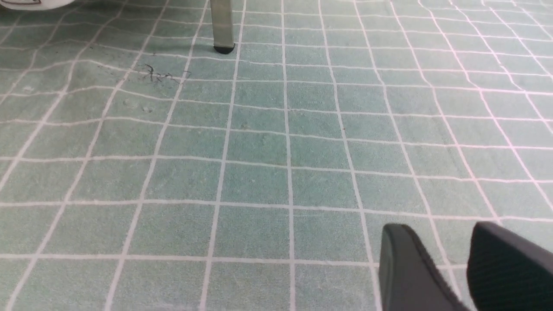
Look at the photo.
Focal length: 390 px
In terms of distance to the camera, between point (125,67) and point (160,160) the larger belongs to point (125,67).
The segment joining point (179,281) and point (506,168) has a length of twenty-six centimetres.
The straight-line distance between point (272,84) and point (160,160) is fourteen centimetres.
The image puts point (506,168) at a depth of thirty-one centimetres.
